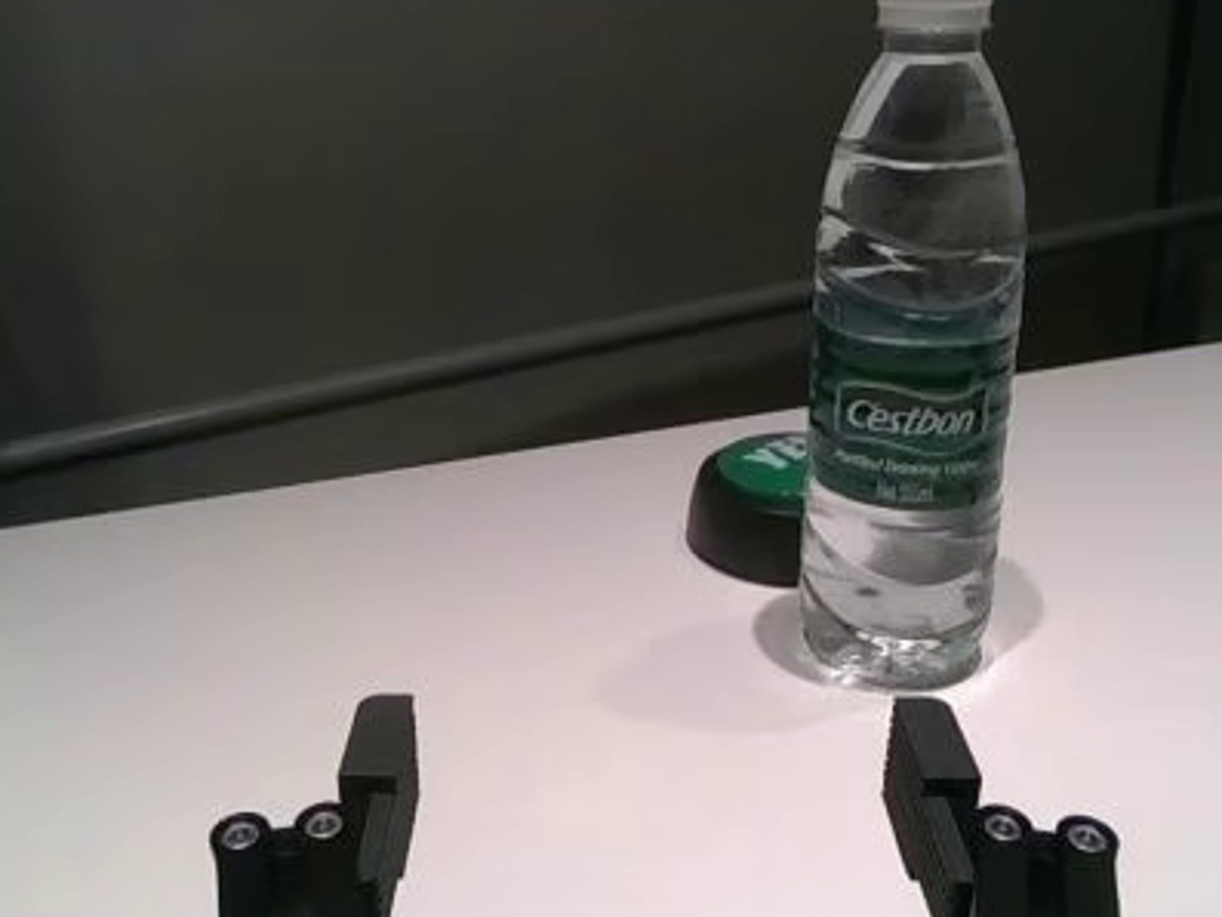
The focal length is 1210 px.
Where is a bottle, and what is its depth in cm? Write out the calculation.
Location: (918, 290)
Edge pixels: (816, 317), (1016, 327)
Apparent span = √((1016 − 816)² + (327 − 317)²) = 200 px
Actual span ≈ 5.9 cm
Depth = focal length × actual span ÷ apparent span = 1210 × 5.9 ÷ 200 = 35.7 cm
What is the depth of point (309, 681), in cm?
40.0
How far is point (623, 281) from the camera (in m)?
1.09
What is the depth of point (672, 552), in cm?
47.4
